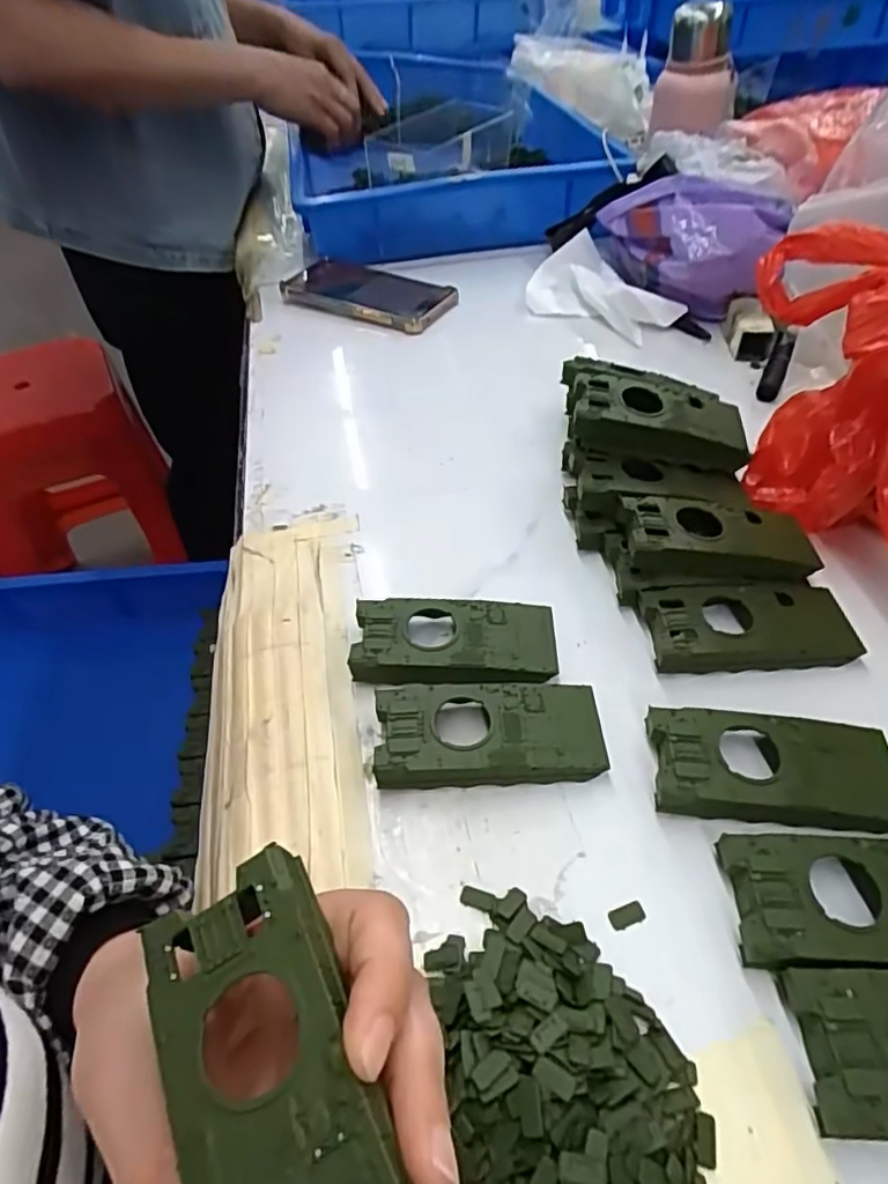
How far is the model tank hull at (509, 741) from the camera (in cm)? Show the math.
Edges: (374, 748), (605, 745)
Physical size ≈ 10.9 cm
Apparent size = √((605 − 374)² + (748 − 745)²) = 231 px
Focal length ≈ 670 px
Distance from the camera = focal length × physical size ÷ apparent size = 670 × 10.9 ÷ 231 = 31.6 cm
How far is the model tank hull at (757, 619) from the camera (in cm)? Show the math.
Edges: (648, 632), (849, 623)
Physical size ≈ 10.6 cm
Apparent size = √((849 − 648)² + (632 − 623)²) = 201 px
Distance from the camera = focal length × physical size ÷ apparent size = 670 × 10.6 ÷ 201 = 35.3 cm
